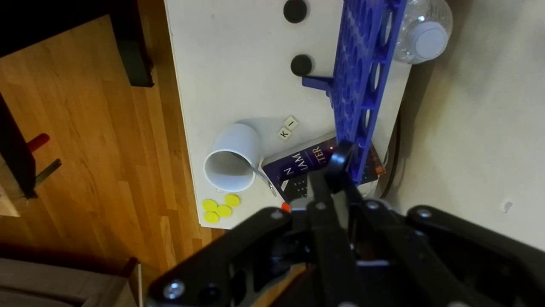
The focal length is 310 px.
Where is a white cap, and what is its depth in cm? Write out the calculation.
Position in the image: (428, 34)
Endpoints: (424, 22), (434, 58)
Apparent span = sqrt((434 - 424)^2 + (58 - 22)^2) = 37 px
Real span: about 2.9 cm
Distance = focal length * real span / apparent span = 310 * 2.9 / 37 = 24.3 cm
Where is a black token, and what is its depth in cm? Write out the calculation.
Position in the image: (294, 15)
Endpoints: (283, 11), (307, 11)
Apparent span = 307 - 283 = 24 px
Real span: about 3.2 cm
Distance = focal length * real span / apparent span = 310 * 3.2 / 24 = 41.3 cm
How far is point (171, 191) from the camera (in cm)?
150.3
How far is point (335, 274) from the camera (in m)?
0.081
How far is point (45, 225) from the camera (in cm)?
174.1
